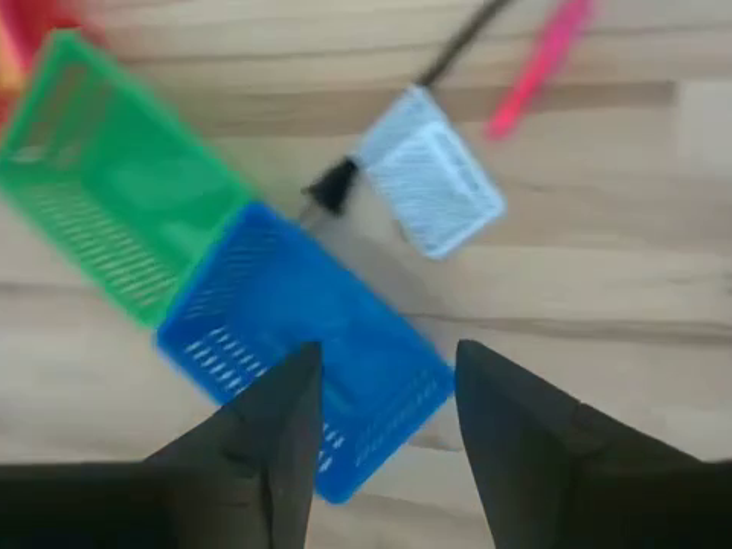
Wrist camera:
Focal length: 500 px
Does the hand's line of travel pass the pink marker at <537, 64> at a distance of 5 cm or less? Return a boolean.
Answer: False
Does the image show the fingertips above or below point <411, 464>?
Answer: Above.
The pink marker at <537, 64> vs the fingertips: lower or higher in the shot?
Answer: Higher.
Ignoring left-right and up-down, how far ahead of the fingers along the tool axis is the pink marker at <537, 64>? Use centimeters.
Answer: Approx. 21 cm.
